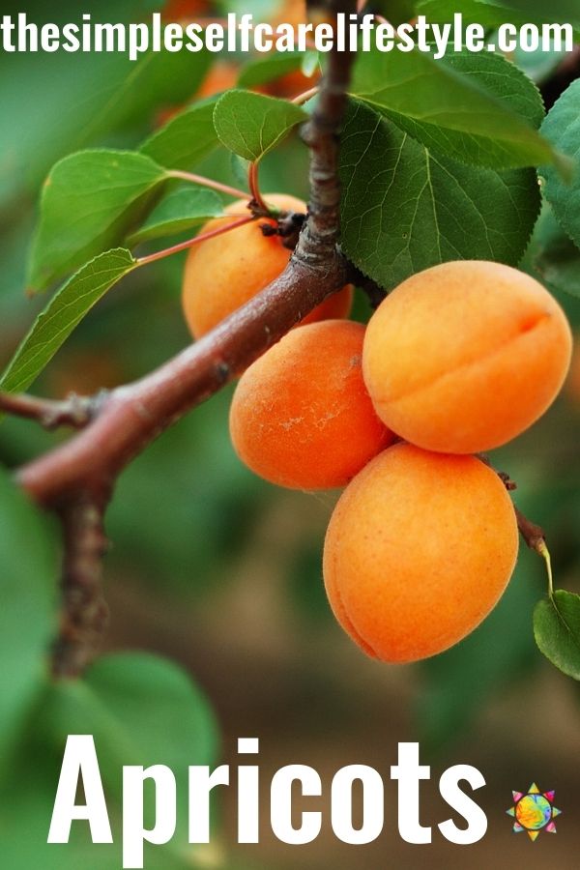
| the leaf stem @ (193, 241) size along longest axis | 29 mm |
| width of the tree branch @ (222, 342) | 11 mm |
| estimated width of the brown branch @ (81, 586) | 11 mm |
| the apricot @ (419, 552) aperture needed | 47 mm |
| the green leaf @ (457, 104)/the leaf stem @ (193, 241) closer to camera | The green leaf |
